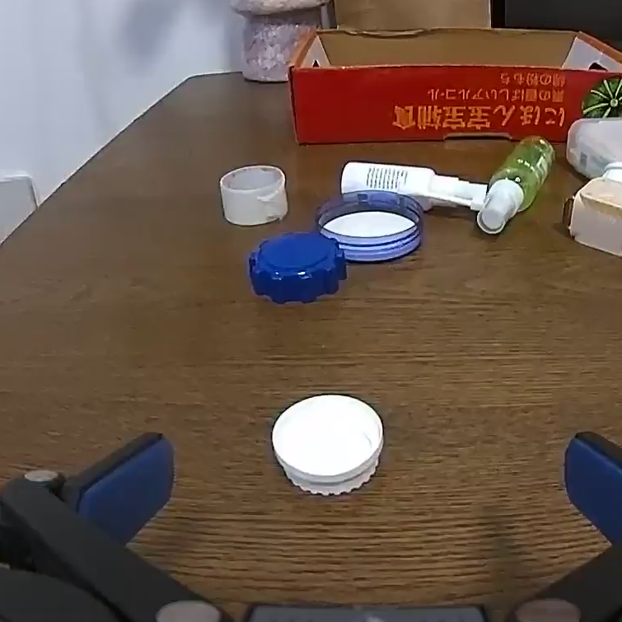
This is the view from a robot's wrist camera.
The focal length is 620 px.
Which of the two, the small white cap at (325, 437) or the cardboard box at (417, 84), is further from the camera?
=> The cardboard box.
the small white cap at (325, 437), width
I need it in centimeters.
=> About 4.0 centimeters.
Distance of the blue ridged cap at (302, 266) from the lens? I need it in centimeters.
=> About 32.4 centimeters.
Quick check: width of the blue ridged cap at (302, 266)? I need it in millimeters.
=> About 53 millimeters.
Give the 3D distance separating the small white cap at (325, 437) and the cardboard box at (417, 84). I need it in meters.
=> About 0.367 meters.
